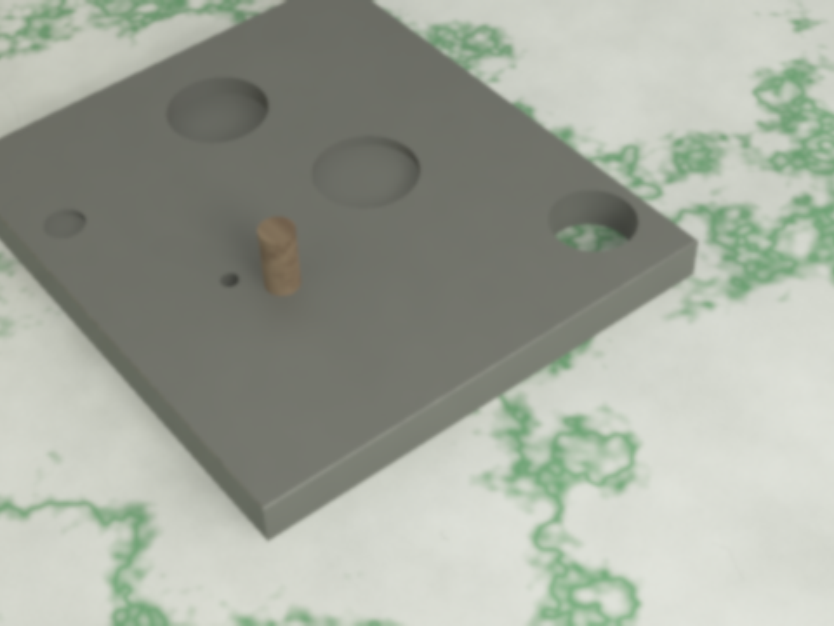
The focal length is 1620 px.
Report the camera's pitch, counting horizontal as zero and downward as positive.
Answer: approximately 46 deg
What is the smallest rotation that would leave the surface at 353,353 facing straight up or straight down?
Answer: approximately 0 deg
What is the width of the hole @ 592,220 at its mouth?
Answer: approximately 0.03 m
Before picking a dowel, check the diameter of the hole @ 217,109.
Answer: approximately 0.04 m
